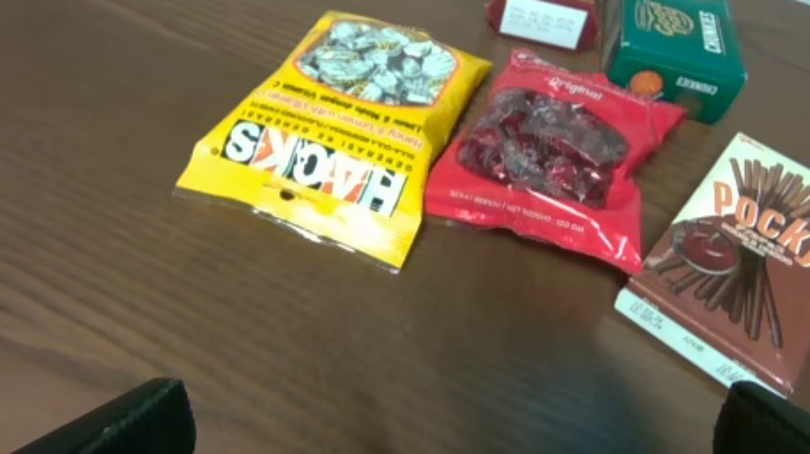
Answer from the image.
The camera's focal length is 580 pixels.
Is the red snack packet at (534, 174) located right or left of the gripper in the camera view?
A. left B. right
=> B. right
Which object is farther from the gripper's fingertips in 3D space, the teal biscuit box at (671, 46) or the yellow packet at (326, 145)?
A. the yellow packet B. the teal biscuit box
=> B. the teal biscuit box
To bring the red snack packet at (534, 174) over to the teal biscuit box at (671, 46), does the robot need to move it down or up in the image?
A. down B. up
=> B. up
